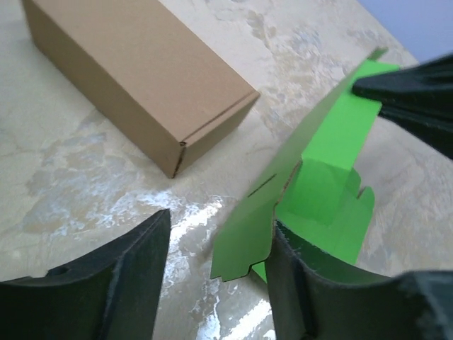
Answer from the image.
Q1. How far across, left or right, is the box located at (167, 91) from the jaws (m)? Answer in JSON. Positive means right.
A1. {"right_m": -0.038}

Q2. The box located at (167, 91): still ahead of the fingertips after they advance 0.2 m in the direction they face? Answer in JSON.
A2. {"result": false}

